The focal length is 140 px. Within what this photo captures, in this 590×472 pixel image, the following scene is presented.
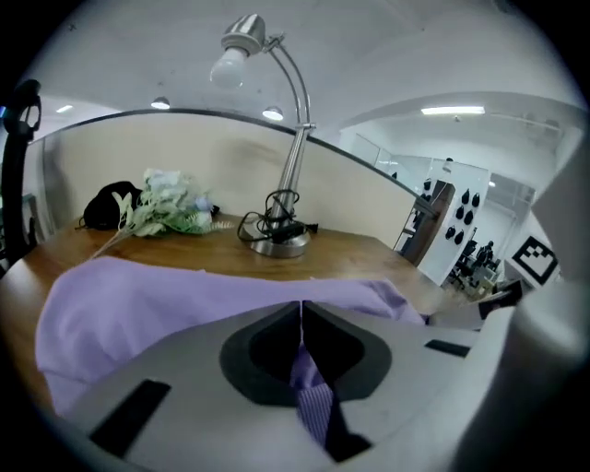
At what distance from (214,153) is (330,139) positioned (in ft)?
11.651

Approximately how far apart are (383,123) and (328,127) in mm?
1414

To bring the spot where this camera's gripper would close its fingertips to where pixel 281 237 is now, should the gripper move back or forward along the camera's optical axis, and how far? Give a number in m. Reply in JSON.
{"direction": "forward", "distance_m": 0.131}

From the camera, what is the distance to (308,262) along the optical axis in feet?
0.875

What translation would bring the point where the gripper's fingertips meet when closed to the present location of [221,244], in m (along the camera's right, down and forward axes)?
(-0.147, -0.034, 0.126)

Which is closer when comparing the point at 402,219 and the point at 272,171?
the point at 272,171

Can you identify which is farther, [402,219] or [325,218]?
[402,219]

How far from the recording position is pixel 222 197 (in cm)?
34.1

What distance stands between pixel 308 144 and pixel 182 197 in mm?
332

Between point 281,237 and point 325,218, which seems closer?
point 281,237

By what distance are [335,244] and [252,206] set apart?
0.257 meters

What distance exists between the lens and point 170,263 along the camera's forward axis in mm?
156

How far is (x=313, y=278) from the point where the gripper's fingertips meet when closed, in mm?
119

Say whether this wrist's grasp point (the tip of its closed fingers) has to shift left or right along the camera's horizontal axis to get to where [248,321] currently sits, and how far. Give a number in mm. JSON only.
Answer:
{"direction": "left", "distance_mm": 37}

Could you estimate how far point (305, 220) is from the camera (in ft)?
1.456

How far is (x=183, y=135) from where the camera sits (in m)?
0.243

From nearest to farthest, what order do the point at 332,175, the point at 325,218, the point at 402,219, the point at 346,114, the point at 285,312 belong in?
1. the point at 285,312
2. the point at 332,175
3. the point at 325,218
4. the point at 402,219
5. the point at 346,114

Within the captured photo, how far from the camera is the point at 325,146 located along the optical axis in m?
0.366

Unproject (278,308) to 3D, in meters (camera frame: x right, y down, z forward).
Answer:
(-0.013, 0.054, 0.092)

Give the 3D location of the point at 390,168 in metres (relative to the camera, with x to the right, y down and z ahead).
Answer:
(2.545, -1.812, 3.187)

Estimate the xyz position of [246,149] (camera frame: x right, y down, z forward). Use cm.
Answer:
(-13.0, -21.5, 31.0)

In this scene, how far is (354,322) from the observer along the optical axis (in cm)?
6.9

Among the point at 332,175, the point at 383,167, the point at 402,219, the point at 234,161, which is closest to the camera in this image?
the point at 234,161

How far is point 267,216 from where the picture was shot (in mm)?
289

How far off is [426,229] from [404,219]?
57.0cm

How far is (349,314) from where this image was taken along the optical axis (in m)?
0.079

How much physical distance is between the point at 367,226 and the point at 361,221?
43 millimetres
